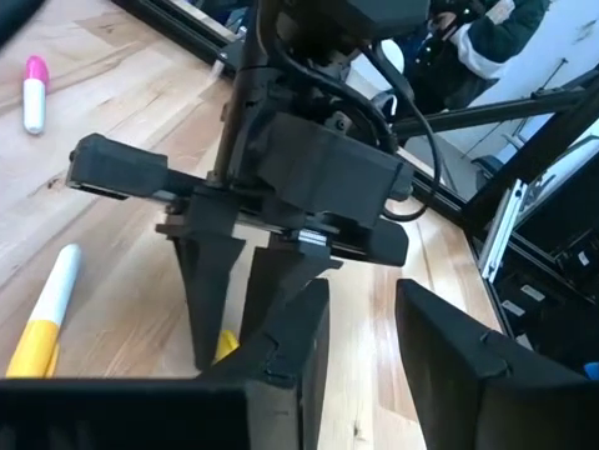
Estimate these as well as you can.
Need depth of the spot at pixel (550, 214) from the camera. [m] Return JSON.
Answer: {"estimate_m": 2.612}
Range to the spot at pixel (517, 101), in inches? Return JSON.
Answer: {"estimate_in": 19.5}
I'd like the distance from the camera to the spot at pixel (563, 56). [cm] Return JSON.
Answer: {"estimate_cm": 360.9}
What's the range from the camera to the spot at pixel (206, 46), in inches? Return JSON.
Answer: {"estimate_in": 20.1}
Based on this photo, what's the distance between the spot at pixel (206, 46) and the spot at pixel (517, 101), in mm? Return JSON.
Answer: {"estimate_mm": 398}
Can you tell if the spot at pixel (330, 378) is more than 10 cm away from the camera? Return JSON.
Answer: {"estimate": true}
